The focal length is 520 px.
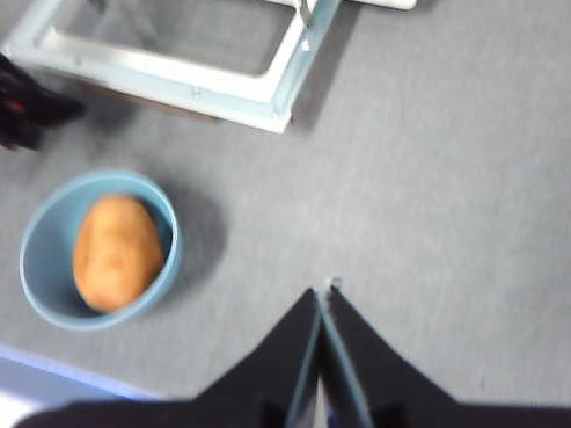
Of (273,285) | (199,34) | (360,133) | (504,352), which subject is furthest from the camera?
(199,34)

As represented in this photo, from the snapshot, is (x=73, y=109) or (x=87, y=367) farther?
(x=73, y=109)

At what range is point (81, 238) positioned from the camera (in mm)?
418

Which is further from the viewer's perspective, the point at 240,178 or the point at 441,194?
the point at 240,178

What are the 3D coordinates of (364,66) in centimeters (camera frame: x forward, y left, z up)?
(48.7, -7.5, 14.0)

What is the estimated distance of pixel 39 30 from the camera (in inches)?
21.55

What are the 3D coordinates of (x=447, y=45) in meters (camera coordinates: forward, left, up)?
(0.478, -0.152, 0.158)

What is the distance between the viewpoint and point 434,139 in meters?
0.448

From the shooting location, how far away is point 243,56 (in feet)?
1.702

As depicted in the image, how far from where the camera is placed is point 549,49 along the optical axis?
45.8cm

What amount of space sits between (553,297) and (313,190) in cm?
20.8

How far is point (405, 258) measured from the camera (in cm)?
41.7

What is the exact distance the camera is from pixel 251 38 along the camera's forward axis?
1.723 feet

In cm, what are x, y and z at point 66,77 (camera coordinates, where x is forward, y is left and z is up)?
(54.6, 22.1, 13.9)

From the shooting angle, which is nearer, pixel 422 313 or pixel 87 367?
pixel 422 313

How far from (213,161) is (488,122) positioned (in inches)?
9.74

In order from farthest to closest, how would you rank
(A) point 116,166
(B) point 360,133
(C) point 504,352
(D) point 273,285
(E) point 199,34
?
(E) point 199,34
(A) point 116,166
(B) point 360,133
(D) point 273,285
(C) point 504,352

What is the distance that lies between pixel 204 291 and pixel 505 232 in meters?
0.250

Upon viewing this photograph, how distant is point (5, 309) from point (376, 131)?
1.156ft

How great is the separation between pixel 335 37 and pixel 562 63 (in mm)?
211

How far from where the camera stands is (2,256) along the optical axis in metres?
0.483

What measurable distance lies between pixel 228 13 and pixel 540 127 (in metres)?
0.326

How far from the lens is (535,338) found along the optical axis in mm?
378
